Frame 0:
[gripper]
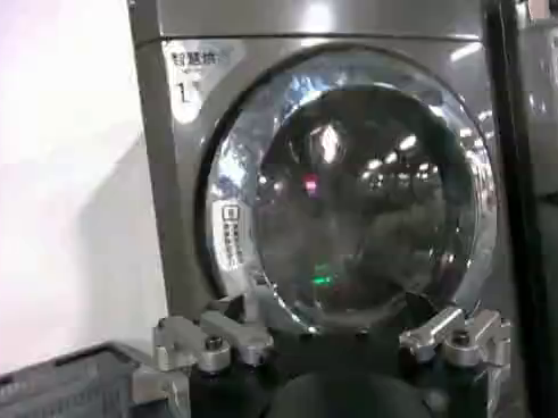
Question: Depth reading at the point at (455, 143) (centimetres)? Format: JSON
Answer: {"answer_cm": 64.3}

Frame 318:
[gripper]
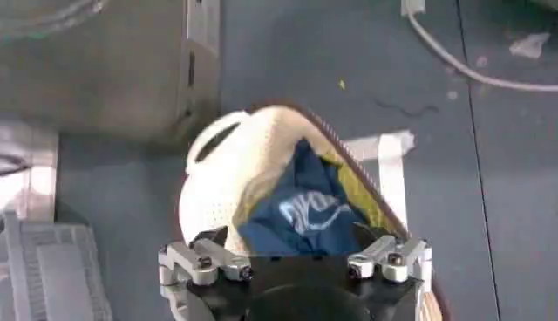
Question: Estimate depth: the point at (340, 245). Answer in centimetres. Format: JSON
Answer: {"answer_cm": 60.4}

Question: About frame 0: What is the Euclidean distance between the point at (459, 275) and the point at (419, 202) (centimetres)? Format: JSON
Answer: {"answer_cm": 15.0}

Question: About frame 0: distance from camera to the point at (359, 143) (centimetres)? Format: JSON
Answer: {"answer_cm": 67.0}

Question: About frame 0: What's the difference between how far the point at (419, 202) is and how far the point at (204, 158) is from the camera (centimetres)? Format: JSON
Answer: {"answer_cm": 9.7}

